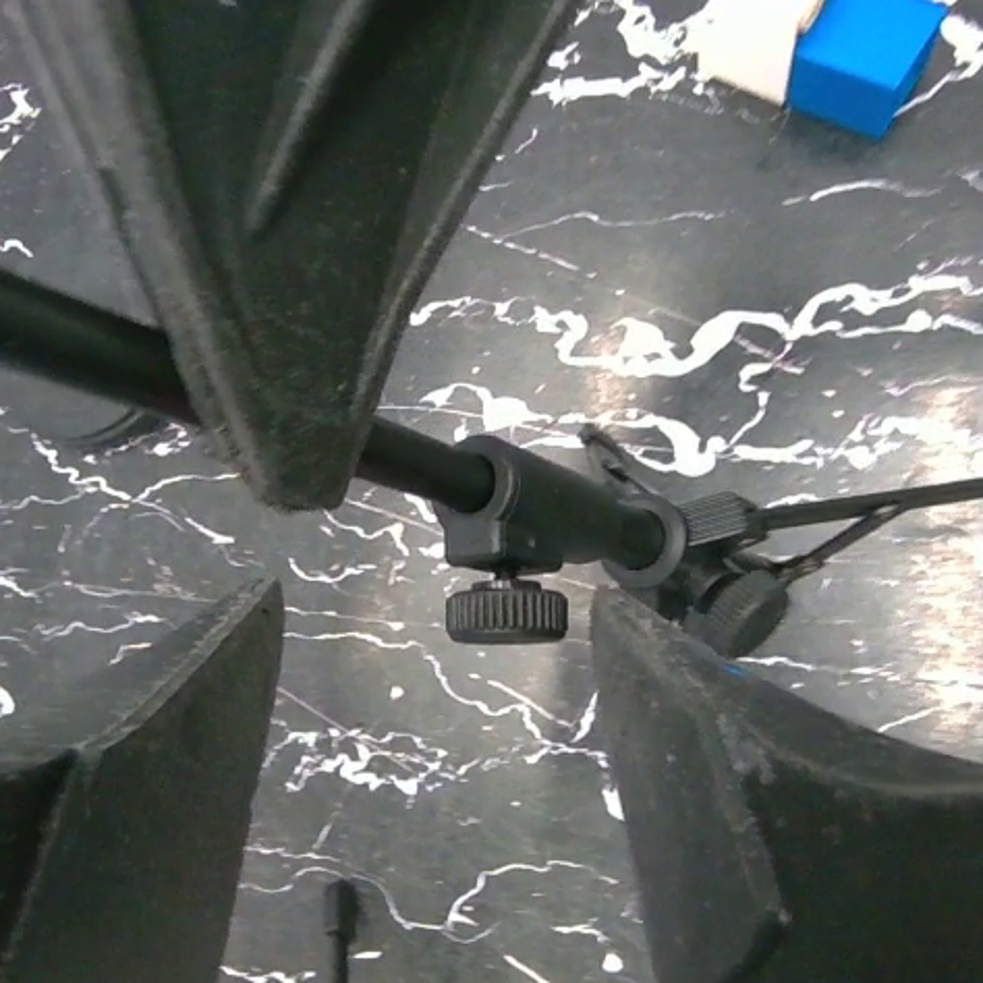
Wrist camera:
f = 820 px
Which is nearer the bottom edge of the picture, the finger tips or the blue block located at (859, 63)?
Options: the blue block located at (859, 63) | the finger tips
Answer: the finger tips
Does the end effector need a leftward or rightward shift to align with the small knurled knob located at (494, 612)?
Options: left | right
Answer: right
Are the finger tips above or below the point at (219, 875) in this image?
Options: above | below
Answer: above
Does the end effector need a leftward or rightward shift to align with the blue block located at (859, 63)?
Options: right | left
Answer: right
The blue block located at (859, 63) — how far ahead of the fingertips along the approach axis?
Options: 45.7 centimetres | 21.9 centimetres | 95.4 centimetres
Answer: 21.9 centimetres
